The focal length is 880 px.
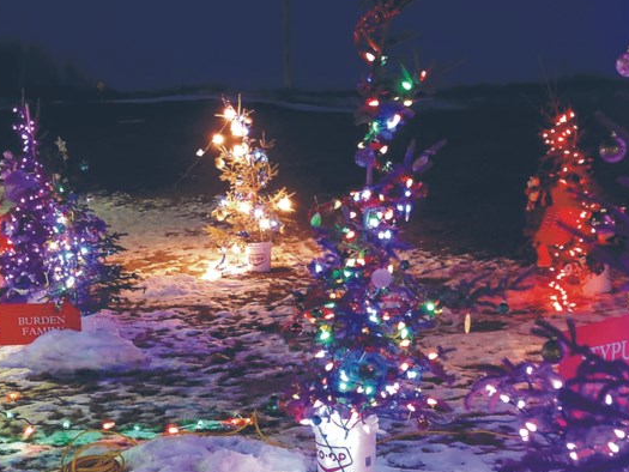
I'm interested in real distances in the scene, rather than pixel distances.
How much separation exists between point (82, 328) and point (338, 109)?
90.5ft

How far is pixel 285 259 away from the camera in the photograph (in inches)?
659

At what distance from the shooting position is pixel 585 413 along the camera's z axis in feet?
14.3

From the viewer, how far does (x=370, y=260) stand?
21.0 ft

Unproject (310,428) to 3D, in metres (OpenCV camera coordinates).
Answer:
(-0.03, 1.81, 8.21)

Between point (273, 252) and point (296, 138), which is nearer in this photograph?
point (273, 252)

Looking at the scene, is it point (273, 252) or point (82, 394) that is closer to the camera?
point (82, 394)

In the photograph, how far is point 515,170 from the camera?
25940mm

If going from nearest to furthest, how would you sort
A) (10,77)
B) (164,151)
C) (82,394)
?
(82,394)
(164,151)
(10,77)

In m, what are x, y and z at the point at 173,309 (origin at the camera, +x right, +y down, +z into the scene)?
(-2.11, 1.10, 13.03)

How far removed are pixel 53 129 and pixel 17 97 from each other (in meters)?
11.4

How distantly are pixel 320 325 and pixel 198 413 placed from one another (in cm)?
269

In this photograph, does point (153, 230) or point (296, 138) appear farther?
point (296, 138)

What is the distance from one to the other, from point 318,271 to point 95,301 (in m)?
6.43

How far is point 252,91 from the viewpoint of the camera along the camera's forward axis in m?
42.4

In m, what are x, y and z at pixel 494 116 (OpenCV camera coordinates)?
(6.87, -4.55, 34.45)

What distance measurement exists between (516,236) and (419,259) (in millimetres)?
3281

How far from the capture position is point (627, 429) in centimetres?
400

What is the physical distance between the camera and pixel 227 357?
1057 centimetres

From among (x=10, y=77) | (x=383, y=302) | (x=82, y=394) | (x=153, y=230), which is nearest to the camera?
(x=383, y=302)

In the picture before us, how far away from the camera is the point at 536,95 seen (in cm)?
3863

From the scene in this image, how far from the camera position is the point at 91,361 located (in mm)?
10170

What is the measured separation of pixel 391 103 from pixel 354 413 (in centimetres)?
230
